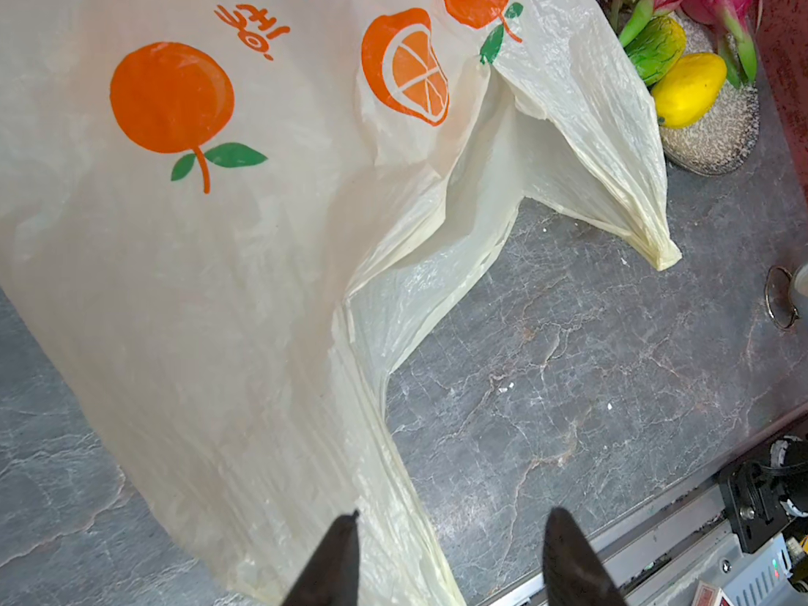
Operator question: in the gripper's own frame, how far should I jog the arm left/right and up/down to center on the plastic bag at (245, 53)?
Left: 81 mm and up: 67 mm
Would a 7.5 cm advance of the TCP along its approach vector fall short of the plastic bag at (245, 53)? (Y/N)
Y
